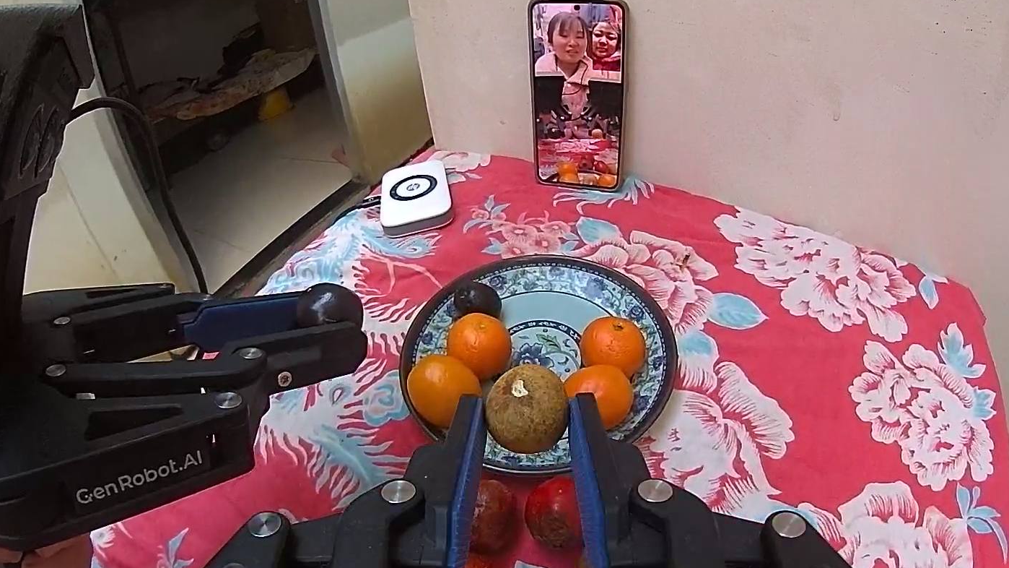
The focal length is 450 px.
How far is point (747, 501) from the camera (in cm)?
17.5
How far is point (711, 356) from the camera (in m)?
0.238
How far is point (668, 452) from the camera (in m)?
0.200
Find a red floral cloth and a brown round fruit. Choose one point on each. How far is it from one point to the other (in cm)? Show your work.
Red floral cloth: at (853, 349), depth ≈ 22.9 cm
Brown round fruit: at (526, 408), depth ≈ 11.3 cm
Offset across the image ≈ 20.9 cm
Depth offset = 22.9 − 11.3 = 11.6 cm
Distance = √(offset across the image² + depth offset²) = √(20.9² + 11.6²) = 23.9 cm
